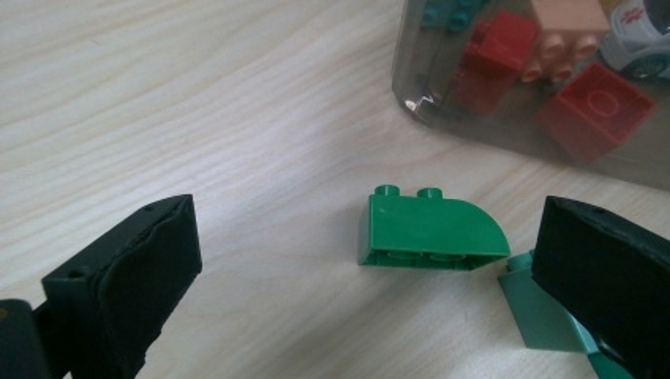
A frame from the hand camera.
Which is the far one, the point at column 545, row 321 or the point at column 452, row 43?
point at column 452, row 43
i need the depth for the point at column 444, row 264
In inches, please. Number only.
5.5
the depth at the dark green curved brick at column 430, row 229, in inches? Number only.
4.6
How far apart are the pale teal brick at column 545, row 315 and the dark green curved brick at column 430, row 229 in real space, point to point, in inches? Number only.
2.0
If you measured from the camera, how much farther would the point at column 33, row 49 be than the pale teal brick at column 545, row 315, in inches? Number only.
2.3
What's farther from the viewpoint: the point at column 383, row 201 or the point at column 252, row 103?
point at column 252, row 103
